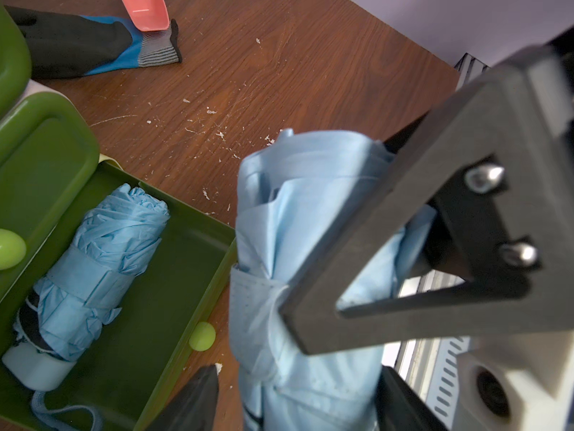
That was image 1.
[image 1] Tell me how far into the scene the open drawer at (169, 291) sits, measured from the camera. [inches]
10.0 inches
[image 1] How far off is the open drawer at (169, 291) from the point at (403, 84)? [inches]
19.8 inches
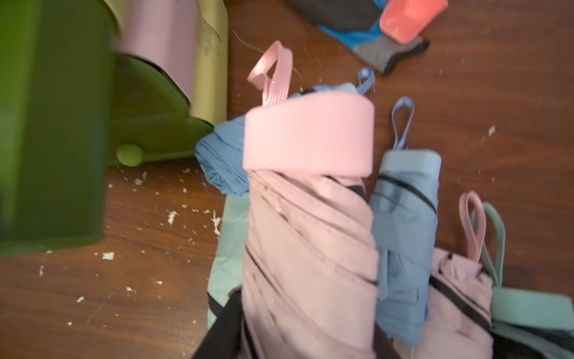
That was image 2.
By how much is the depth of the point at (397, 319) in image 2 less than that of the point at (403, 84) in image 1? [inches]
11.4 inches
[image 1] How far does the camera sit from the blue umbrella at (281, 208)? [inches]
2.9 inches
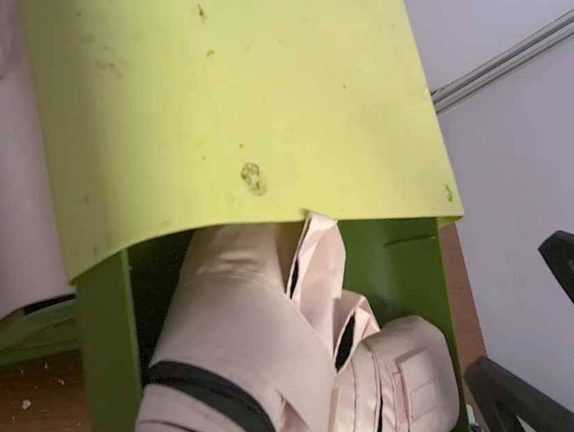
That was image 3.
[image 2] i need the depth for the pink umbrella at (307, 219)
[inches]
2.5 inches
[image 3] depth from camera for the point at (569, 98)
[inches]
28.7 inches
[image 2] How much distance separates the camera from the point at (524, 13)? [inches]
12.4 inches
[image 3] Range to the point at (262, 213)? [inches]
5.2 inches
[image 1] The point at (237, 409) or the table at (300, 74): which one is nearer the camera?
the point at (237, 409)
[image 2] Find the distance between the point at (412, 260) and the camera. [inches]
7.4 inches
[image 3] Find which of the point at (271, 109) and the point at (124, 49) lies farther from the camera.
the point at (271, 109)
